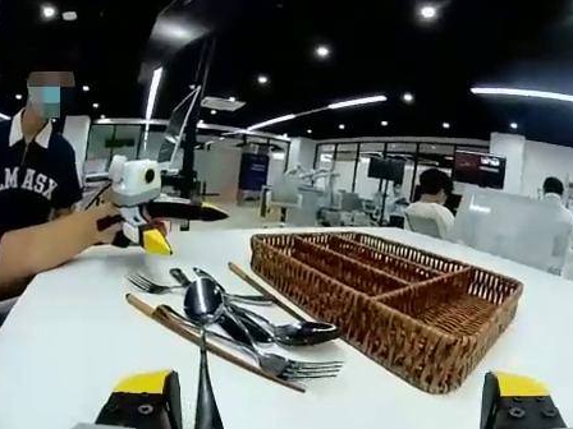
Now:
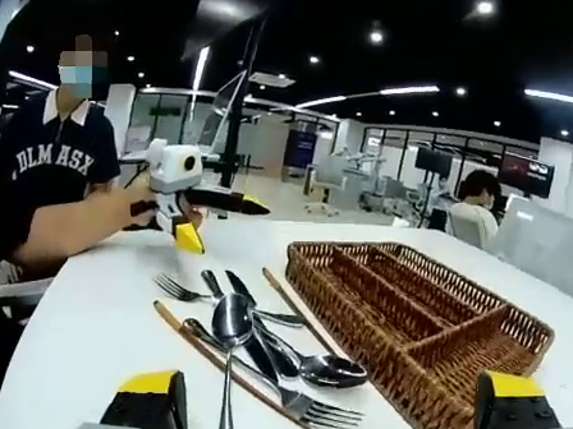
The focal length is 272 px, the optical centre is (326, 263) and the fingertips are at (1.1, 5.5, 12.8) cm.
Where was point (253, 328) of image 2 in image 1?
[224, 307]
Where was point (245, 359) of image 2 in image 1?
[219, 331]
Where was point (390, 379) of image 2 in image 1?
[365, 333]
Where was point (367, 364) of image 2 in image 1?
[340, 326]
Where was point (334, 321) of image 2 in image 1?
[302, 295]
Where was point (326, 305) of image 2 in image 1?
[293, 281]
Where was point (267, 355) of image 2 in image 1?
[241, 328]
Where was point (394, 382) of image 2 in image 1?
[369, 334]
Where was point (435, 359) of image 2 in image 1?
[407, 312]
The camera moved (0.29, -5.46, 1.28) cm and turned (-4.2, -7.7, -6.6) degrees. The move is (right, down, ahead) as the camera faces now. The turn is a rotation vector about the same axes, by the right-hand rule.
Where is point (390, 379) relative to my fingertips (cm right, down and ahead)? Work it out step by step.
In image 1: (365, 333)
Lens distortion: too large to triangulate
Depth ≈ 22.3 cm
Right of the camera ≈ 5.8 cm
Down from the camera ≈ 10.4 cm
Offset = (right, down, depth) − fingertips = (5.8, 10.4, 22.3) − (1.1, 5.5, 12.8) = (4.7, 4.9, 9.5) cm
Between the fingers? no
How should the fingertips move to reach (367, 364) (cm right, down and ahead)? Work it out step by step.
In image 1: (340, 326)
Lens distortion: too large to triangulate
Depth ≈ 25.0 cm
Right of the camera ≈ 4.0 cm
Down from the camera ≈ 9.9 cm
Offset = (right, down, depth) − fingertips = (4.0, 9.9, 25.0) − (1.1, 5.5, 12.8) = (2.9, 4.4, 12.2) cm
Between the fingers? no
